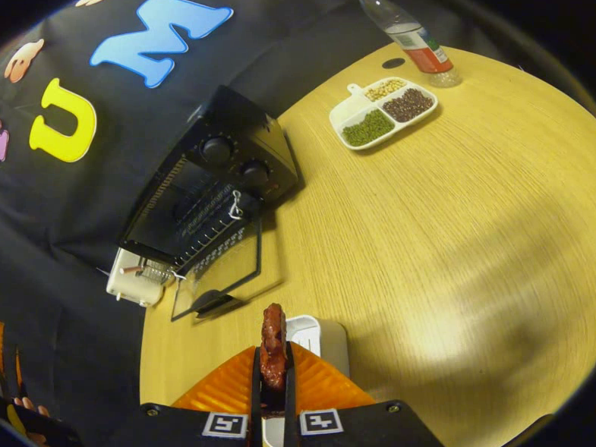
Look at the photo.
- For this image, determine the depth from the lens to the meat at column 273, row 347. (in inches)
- about 4.0 in
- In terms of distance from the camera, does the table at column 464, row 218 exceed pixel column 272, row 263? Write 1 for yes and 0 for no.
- 0
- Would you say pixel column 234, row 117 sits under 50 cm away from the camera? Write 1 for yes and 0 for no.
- 1
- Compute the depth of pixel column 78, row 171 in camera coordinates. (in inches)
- about 22.1 in
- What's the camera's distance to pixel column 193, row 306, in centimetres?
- about 33.1 cm
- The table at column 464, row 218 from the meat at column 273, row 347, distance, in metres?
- about 0.186 m
